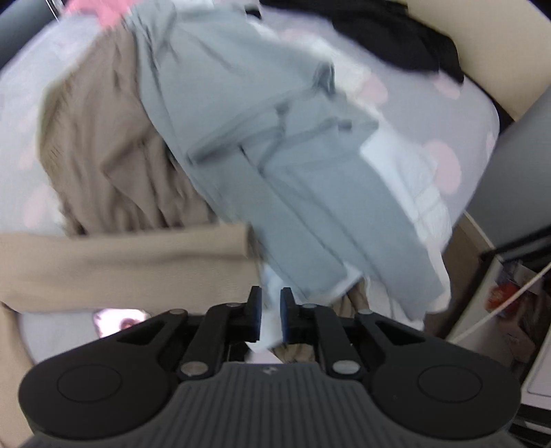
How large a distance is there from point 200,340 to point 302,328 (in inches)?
1.51

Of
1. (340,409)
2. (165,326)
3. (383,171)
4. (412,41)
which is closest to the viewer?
(340,409)

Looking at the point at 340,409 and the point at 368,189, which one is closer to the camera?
the point at 340,409

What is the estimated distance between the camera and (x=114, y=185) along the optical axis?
0.214 meters

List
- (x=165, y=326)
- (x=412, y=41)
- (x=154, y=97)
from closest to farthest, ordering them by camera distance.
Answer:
1. (x=165, y=326)
2. (x=154, y=97)
3. (x=412, y=41)

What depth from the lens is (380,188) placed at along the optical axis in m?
0.184

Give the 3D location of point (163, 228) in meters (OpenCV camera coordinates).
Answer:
(-0.098, -0.003, 0.216)

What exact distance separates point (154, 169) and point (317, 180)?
0.465 feet

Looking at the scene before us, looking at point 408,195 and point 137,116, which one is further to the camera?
point 137,116

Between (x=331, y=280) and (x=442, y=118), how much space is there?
304 millimetres

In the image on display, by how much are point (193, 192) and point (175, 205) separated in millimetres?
21

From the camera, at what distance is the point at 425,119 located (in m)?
0.293

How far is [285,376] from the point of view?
0.175 ft

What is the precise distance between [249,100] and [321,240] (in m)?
0.126

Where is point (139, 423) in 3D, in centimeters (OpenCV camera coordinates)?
(-2.6, 3.8, 3.5)

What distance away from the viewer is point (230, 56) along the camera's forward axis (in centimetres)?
20.5

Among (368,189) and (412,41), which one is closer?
(368,189)

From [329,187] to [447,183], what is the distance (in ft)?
0.624

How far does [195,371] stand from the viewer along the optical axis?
54mm

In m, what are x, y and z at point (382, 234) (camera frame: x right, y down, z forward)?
(0.086, 0.002, 0.189)

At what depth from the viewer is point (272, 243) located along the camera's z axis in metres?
0.198

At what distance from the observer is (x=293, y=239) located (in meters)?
0.198

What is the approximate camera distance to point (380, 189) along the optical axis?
0.184m
